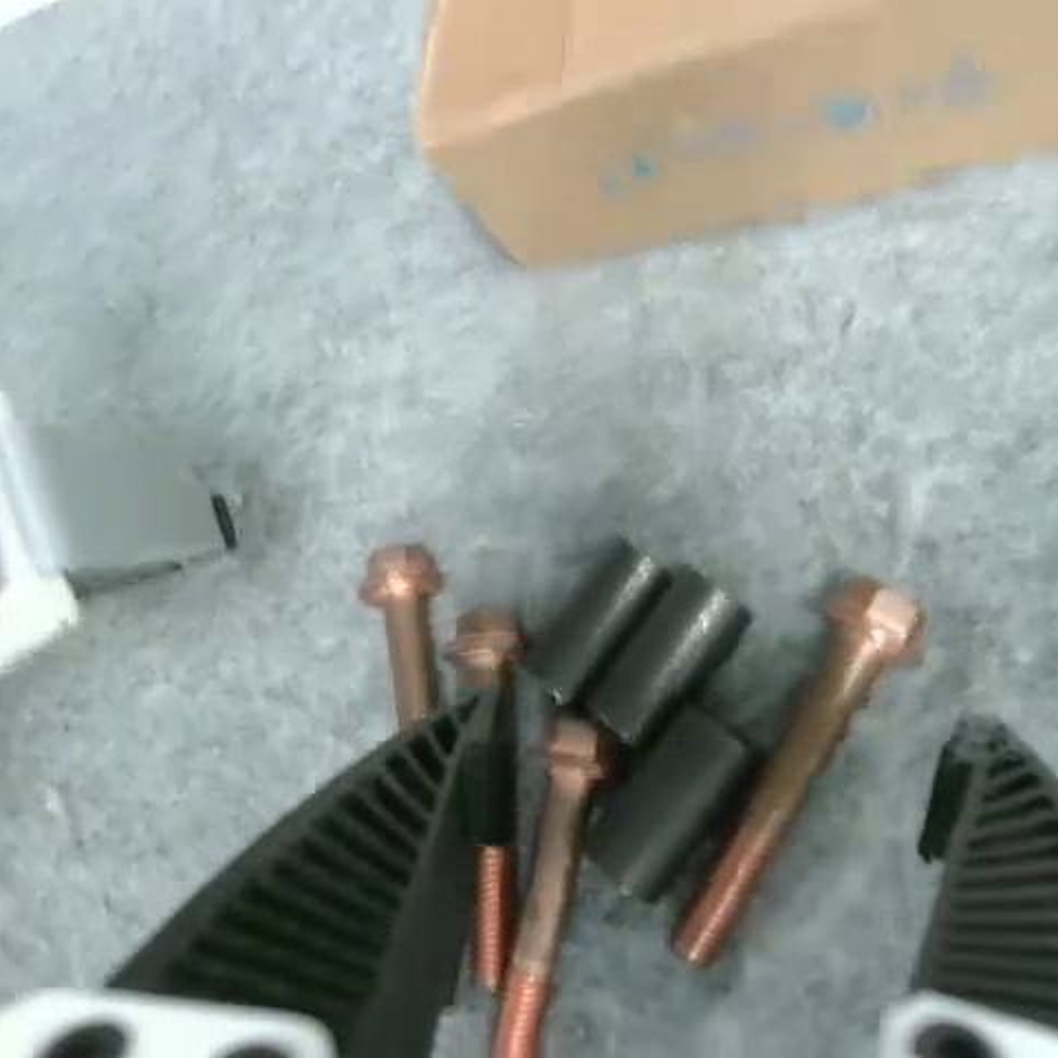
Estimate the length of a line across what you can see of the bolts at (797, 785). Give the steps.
Physical size ≈ 6.5 cm
Edge pixels: (733, 926), (887, 588)
Size in pixels = √((887 − 733)² + (926 − 588)²) = 371 px
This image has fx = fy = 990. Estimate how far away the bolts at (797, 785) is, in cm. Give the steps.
Distance from the camera = focal length × physical size / size in pixels = 990 × 6.5 / 371 = 17.3 cm
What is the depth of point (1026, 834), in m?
0.10
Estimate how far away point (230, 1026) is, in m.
0.07
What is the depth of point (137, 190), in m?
0.38
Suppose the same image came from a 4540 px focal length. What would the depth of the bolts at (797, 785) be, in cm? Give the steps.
Distance from the camera = focal length × physical size / size in pixels = 4540 × 6.5 / 371 = 79.5 cm
